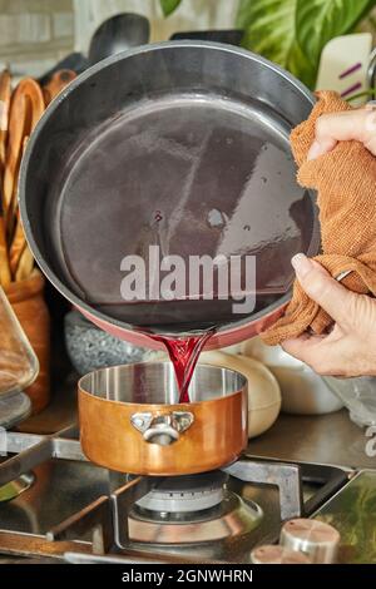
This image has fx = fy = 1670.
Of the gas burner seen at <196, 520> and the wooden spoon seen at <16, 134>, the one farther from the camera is the wooden spoon.
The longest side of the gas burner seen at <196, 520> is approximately 0.4 ft.
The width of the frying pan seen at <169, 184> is 0.9 ft.
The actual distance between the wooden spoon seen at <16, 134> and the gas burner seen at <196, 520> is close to 1.6 ft.
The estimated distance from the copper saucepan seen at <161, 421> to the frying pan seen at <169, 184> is 0.9 ft.
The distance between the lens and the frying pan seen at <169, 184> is 5.2 ft.
